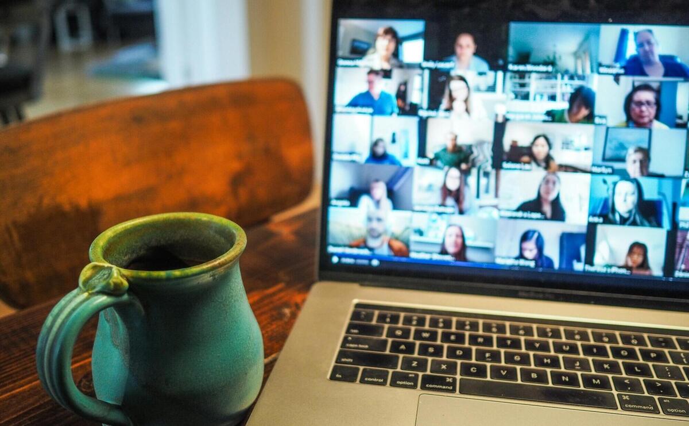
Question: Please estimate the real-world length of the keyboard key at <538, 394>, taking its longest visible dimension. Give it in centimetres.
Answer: 9.3cm

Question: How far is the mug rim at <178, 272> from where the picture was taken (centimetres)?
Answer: 46.5cm

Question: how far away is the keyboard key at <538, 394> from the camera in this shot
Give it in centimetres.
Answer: 53.6cm

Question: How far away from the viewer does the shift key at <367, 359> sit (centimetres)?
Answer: 57.1cm

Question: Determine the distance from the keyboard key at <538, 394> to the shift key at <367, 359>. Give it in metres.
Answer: 0.106m

